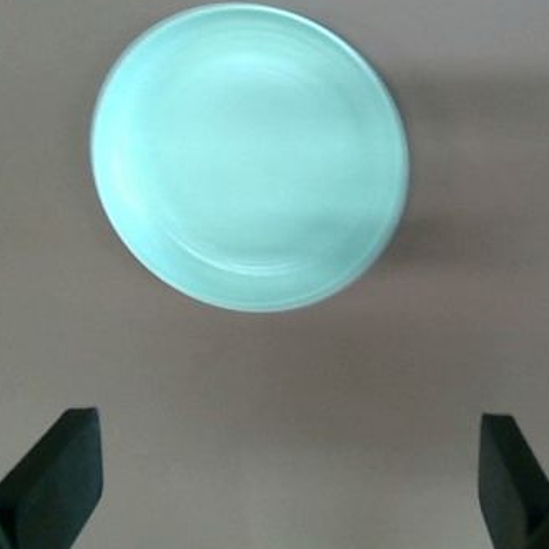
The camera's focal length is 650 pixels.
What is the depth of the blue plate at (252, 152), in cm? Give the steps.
True size: about 19.9 cm
Edges: (92, 157), (406, 157)
Apparent size = 406 - 92 = 314 px
Depth = focal length * true size / apparent size = 650 * 19.9 / 314 = 41.2 cm
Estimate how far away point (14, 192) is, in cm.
45.1
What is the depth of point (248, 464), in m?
0.50
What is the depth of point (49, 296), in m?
0.47
